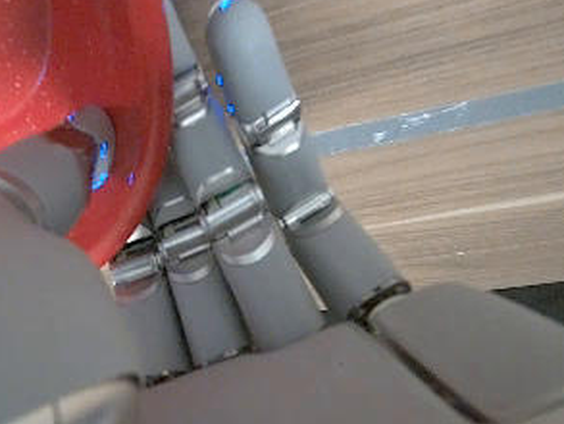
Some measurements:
The point at 260,93 or the point at 430,72, which one's closer?
the point at 260,93
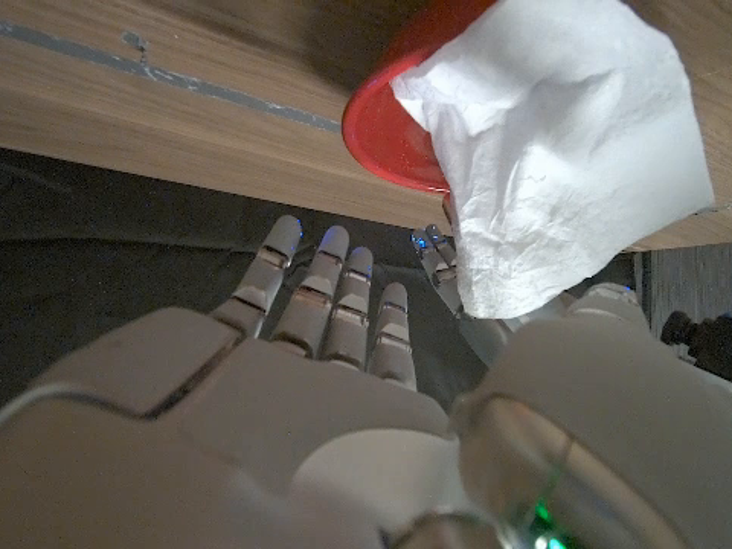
The point at 0,128 or the point at 356,226, which one's closer?
the point at 0,128
